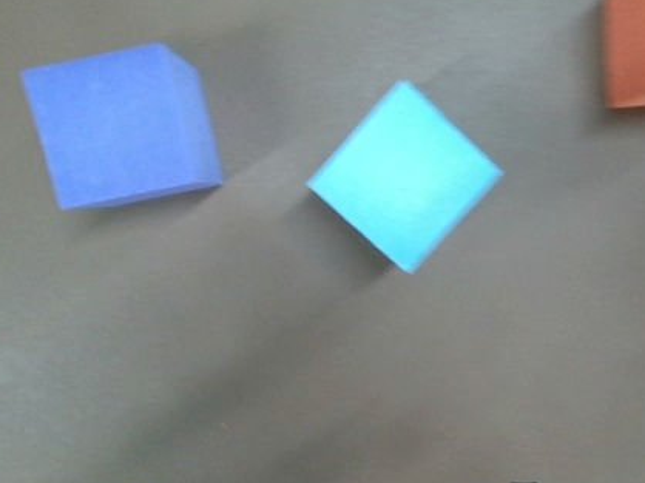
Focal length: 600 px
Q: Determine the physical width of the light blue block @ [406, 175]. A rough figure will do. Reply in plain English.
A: Width-wise, the light blue block @ [406, 175] comes in at 6cm.
